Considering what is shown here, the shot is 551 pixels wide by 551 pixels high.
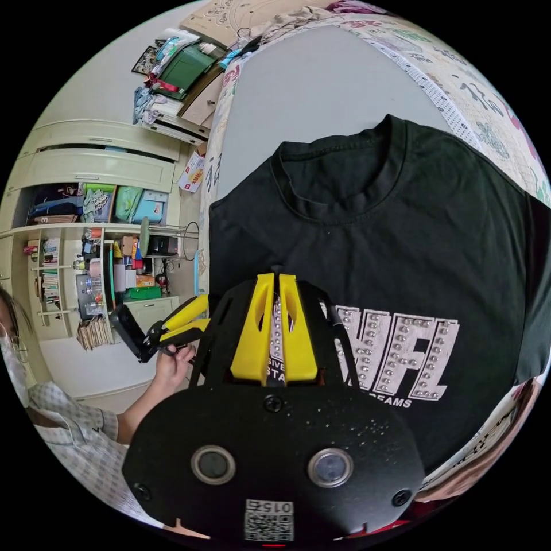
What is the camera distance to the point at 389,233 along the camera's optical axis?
0.430 ft

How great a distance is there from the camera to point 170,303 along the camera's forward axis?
1590 millimetres

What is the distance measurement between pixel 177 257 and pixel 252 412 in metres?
1.891

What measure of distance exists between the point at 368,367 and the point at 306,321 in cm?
13.1

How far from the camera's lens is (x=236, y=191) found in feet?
0.848

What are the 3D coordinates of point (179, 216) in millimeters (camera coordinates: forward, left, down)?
(1601, 1132, -734)

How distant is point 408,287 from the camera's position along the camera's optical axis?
122mm

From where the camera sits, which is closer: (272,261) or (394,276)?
(394,276)

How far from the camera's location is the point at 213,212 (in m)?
0.302

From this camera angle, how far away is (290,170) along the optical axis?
190 mm

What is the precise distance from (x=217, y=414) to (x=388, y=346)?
0.168 m

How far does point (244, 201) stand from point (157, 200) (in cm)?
192.5

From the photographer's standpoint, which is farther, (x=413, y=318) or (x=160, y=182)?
(x=160, y=182)

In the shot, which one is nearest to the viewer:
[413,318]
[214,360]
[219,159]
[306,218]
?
[214,360]

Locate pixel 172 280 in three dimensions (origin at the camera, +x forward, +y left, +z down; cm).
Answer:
(180.3, 132.0, 1.6)

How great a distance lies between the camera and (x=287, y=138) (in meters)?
0.193

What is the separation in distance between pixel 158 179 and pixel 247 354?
2155 millimetres

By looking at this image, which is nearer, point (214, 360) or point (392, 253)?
point (214, 360)

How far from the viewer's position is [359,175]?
0.141 metres

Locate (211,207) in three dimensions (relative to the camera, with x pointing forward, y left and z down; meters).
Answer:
(0.305, 0.137, -0.152)

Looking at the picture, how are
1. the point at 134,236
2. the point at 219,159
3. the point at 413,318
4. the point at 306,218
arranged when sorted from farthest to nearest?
the point at 134,236 > the point at 219,159 > the point at 306,218 > the point at 413,318

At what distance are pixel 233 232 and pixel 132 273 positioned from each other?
1941 millimetres

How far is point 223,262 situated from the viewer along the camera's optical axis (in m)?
0.286
